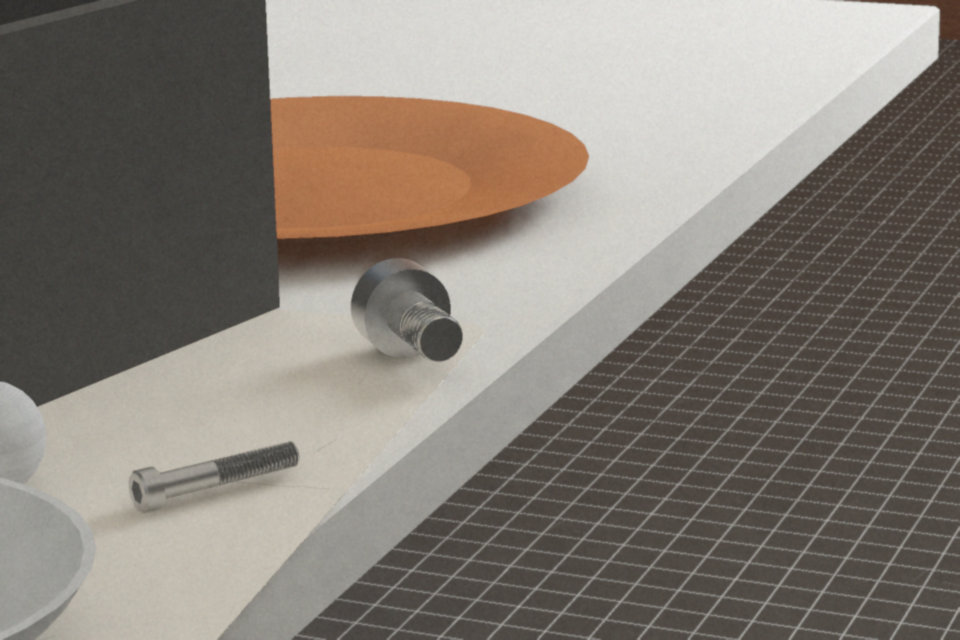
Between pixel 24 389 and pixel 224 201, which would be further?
pixel 224 201

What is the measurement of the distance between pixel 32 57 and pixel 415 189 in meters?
0.28

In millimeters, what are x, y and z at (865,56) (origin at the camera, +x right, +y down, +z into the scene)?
(188, -129, 1292)

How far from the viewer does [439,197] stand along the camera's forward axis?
104.7 cm

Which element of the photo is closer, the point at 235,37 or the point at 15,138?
the point at 15,138

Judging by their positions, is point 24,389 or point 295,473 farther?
point 24,389

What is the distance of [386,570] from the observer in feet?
7.39

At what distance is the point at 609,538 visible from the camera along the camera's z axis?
7.580 feet

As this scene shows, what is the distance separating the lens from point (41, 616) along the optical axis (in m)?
0.62

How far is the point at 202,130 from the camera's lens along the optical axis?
878 mm

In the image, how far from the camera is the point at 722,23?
1.37 metres

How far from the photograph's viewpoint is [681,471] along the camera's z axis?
8.066 ft

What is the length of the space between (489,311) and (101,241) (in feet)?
0.48

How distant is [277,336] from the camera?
89.7 cm

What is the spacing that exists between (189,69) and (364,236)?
15.4 centimetres

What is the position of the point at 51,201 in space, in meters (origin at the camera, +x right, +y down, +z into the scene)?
(-0.134, -0.037, 0.825)

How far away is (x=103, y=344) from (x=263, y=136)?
0.10 m
